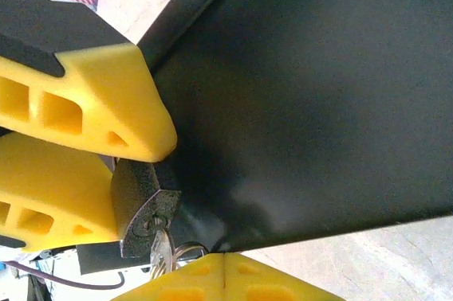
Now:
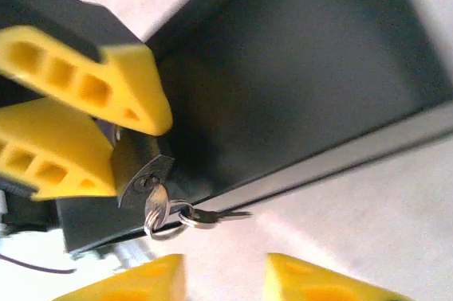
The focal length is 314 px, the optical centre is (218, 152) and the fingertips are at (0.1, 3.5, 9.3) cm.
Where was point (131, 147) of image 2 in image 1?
[128, 180]
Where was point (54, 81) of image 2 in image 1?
[8, 109]
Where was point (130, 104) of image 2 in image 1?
[112, 126]
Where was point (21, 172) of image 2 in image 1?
[2, 224]
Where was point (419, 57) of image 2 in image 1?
out of view
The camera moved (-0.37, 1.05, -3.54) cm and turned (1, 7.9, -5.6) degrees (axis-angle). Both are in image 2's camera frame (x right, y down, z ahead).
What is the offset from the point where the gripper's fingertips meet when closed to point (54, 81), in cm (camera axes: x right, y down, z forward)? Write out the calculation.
Match in image 1: (8, 109)
Lens distortion: small
Without the rotation = (8, 109) rotated by (-1, -7.9, 5.6) degrees = (-55, 85)
Parallax in x = -55 - 54 = -109 px
Pixels from centre = -55 - 218 = -273 px
Depth = (focal length * move right - pixels from centre * move ahead) / parallax = (314 * (-0.37) - (-273) * (-3.54)) / (-109) = (-116.18 - 966.42) / (-109) = -1082.6 / (-109) = 9.9 cm
Right of the camera = (x - centre x) * depth / focal length = (54 - 218) * 9.9 / 314 = -5.2 cm
Down from the camera = (y - centre y) * depth / focal length = (81 - 152) * 9.9 / 314 = -2.2 cm
Offset = (right, down, depth) - fingertips = (-5.2, -2.2, 9.9) - (0.1, 3.5, 9.3) = (-5.3, -5.7, 0.6) cm
If I closed now, would that point be between the fingertips? no
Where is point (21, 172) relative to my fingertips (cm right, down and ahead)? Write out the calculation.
Match in image 1: (2, 224)
Lens distortion: small
Without the rotation = (2, 224) rotated by (-1, -7.9, 5.6) degrees = (-77, 212)
Parallax in x = -77 - 21 = -98 px
Pixels from centre = -77 - 218 = -295 px
Depth = (focal length * move right - pixels from centre * move ahead) / parallax = (314 * (-0.37) - (-295) * (-3.54)) / (-98) = (-116.18 - 1044.3) / (-98) = -1160.48 / (-98) = 11.8 cm
Right of the camera = (x - centre x) * depth / focal length = (21 - 218) * 11.8 / 314 = -7.4 cm
Down from the camera = (y - centre y) * depth / focal length = (172 - 152) * 11.8 / 314 = 0.8 cm
Offset = (right, down, depth) - fingertips = (-7.4, 0.8, 11.8) - (0.1, 3.5, 9.3) = (-7.5, -2.7, 2.5) cm
If I closed now, would that point be between the fingertips? no
